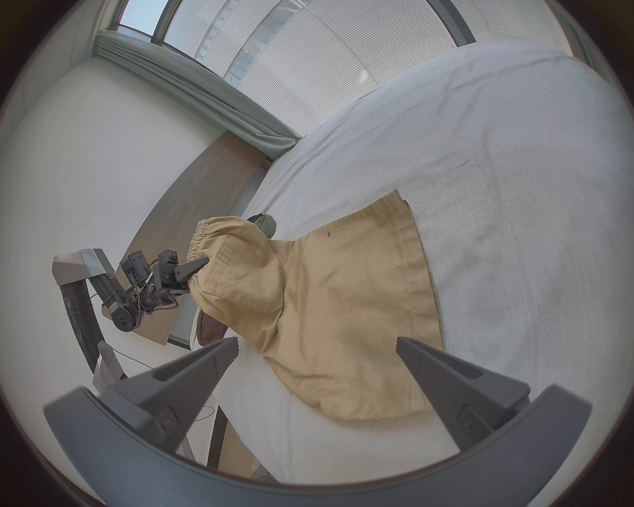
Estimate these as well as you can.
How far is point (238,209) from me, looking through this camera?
Approximately 42.5 inches.
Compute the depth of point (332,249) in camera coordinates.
About 10.4 inches.
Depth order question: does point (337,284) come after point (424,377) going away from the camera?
Yes
